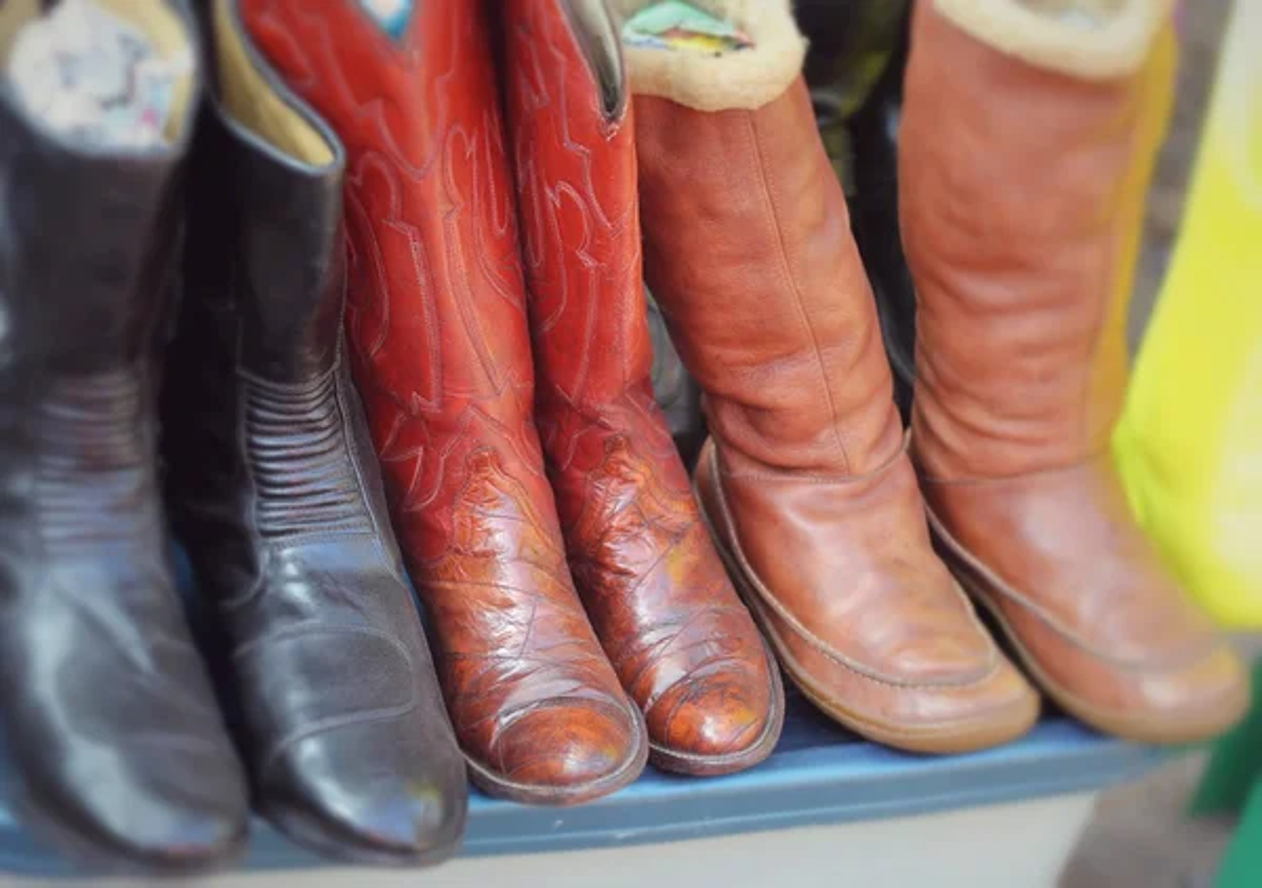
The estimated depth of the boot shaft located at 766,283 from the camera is 76 cm.
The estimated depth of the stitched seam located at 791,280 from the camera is 76 cm.
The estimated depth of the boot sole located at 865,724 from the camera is 75 cm.
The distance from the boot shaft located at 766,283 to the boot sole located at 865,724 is 23 cm.
